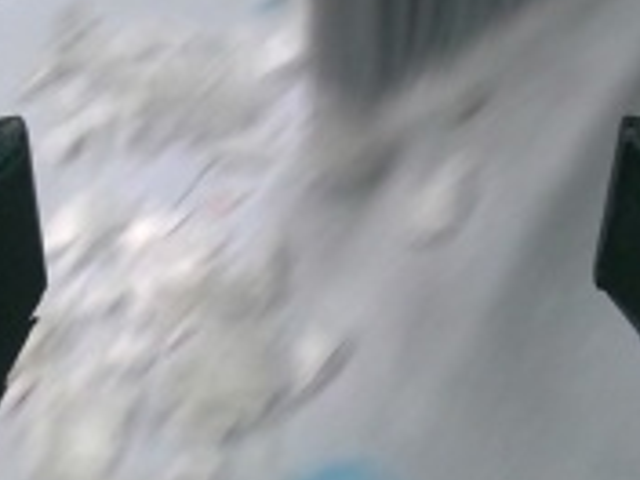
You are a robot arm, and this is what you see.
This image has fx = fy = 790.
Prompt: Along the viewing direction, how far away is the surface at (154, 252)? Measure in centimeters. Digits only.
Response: 24.5

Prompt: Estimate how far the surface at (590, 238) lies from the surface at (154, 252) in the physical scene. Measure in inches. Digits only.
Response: 5.0

